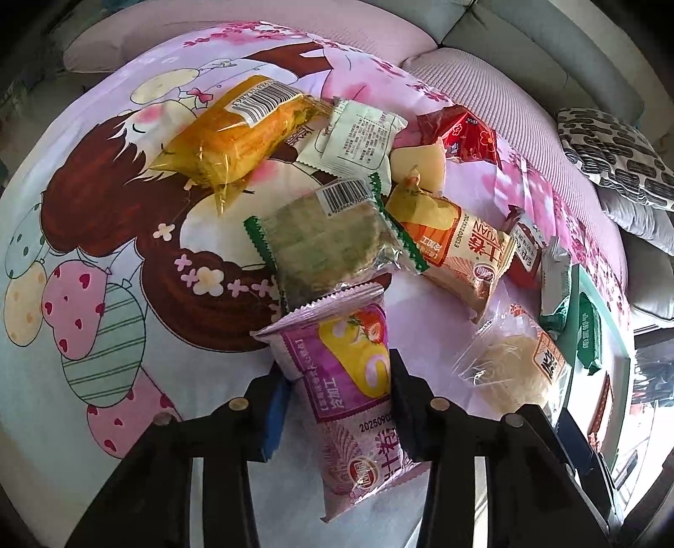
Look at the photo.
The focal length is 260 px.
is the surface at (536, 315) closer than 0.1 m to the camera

no

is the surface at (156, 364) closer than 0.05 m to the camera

no

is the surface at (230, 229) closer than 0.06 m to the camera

no

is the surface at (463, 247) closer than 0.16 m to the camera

yes

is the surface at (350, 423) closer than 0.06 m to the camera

no

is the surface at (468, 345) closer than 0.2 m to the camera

yes

